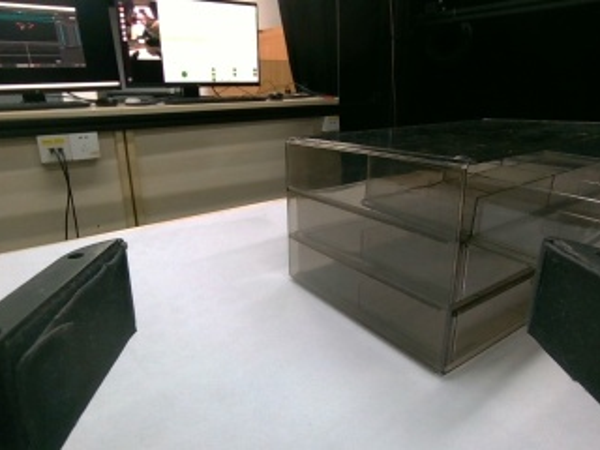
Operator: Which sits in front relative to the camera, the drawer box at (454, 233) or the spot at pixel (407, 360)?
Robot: The drawer box at (454, 233)
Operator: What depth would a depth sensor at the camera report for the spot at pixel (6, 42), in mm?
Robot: Around 1019mm
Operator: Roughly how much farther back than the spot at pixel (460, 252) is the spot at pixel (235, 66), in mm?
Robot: Around 1197mm
